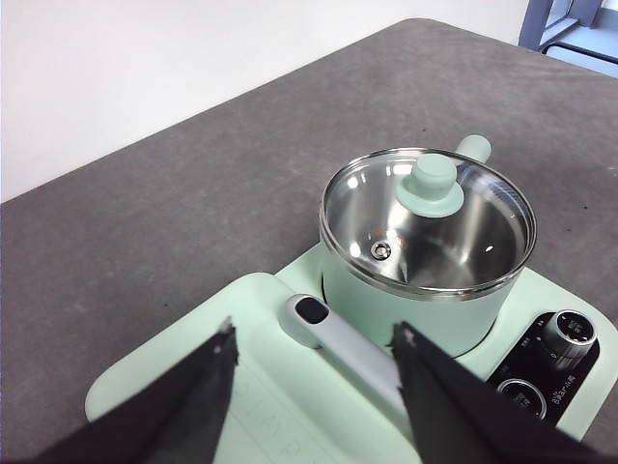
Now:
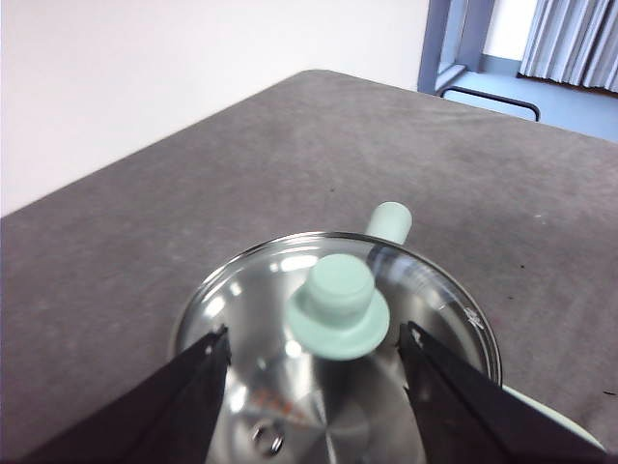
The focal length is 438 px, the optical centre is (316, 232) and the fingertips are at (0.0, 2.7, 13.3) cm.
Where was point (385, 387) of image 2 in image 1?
[447, 263]
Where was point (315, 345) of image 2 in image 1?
[413, 207]
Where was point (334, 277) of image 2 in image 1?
[431, 164]
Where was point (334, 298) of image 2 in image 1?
[429, 176]
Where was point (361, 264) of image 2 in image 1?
[450, 160]
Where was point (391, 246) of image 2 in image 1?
[471, 162]
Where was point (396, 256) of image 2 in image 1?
[474, 172]
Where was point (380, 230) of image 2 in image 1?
[465, 155]
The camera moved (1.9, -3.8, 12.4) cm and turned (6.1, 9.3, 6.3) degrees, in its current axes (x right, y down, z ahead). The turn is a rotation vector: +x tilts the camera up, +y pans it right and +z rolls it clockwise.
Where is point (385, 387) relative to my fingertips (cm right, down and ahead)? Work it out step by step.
Same point in image 1: (447, 263)
Lens distortion: small
Without the rotation = (447, 263) rotated by (-6.1, -9.3, -6.3) degrees = (379, 298)
Shift in y = 298 - 387 = -89 px
Pixels from centre = 298 - 232 = 66 px
Depth = (focal length × move down - pixels from centre × move ahead) / shift = (438 × (-3.8) - 66 × 12.4) / (-89) = (-1664.4 - 818.4) / (-89) = -2482.8 / (-89) = 27.9 cm
Right of the camera = (x - centre x) × depth / focal length = (385 - 316) × 27.9 / 438 = 4.4 cm
Down from the camera = (y - centre y) × depth / focal length = (387 - 232) × 27.9 / 438 = 9.9 cm
Offset = (right, down, depth) - fingertips = (4.4, 9.9, 27.9) - (0.0, 2.7, 13.3) = (4.4, 7.2, 14.6) cm
If I closed now, would that point be between the fingertips? no
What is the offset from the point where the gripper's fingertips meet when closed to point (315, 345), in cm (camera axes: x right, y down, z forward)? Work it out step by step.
Same point in image 1: (413, 207)
Lens distortion: small
Without the rotation = (413, 207) rotated by (-6.1, -9.3, -6.3) degrees = (340, 247)
Shift in y = 247 - 345 = -98 px
Pixels from centre = 247 - 232 = 15 px
Depth = (focal length × move down - pixels from centre × move ahead) / shift = (438 × (-3.8) - 15 × 12.4) / (-98) = (-1664.4 - 186) / (-98) = -1850.4 / (-98) = 18.9 cm
Right of the camera = (x - centre x) × depth / focal length = (315 - 316) × 18.9 / 438 = 0.0 cm
Down from the camera = (y - centre y) × depth / focal length = (345 - 232) × 18.9 / 438 = 4.9 cm
Offset = (right, down, depth) - fingertips = (0.0, 4.9, 18.9) - (0.0, 2.7, 13.3) = (0.0, 2.2, 5.6) cm
If I closed now, would that point be between the fingertips? no
